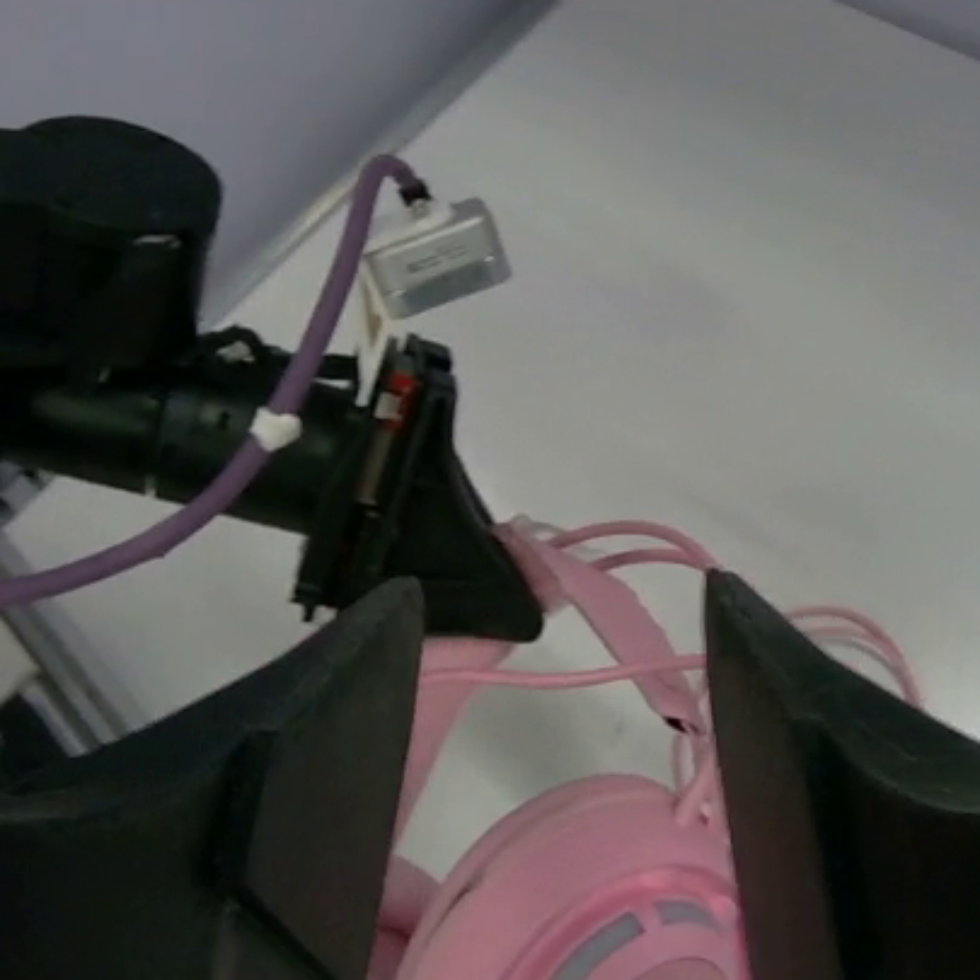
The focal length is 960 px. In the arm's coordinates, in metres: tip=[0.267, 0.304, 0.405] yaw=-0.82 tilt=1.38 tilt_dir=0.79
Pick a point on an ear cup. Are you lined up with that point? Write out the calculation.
Ear cup: pixel (581, 927)
Going straight down, the gripper lands at: (743, 868)
Error right in the picture ≈ -0.022 m
Error up in the picture ≈ -0.041 m
Picture right, in the arm's axes = (cos(yaw), sin(yaw)) = (cos(-0.82), sin(-0.82)) = (0.682, -0.731)
Picture up, in the arm's axes = (-sin(yaw), cos(yaw)) = (0.731, 0.682)
Move = error right × picture right + error up × picture up = -0.022 × (0.682, -0.731) + (-0.041) × (0.731, 0.682) = (-0.045, -0.012) m
New position = tip + move = (0.267, 0.304) + (-0.045, -0.012) = (0.222, 0.292) m
Length of the move = √((-0.045)² + (-0.012)²) = 0.047 m
Lined up (within 0.02 m)? 0.047 ≥ 0.02, so no
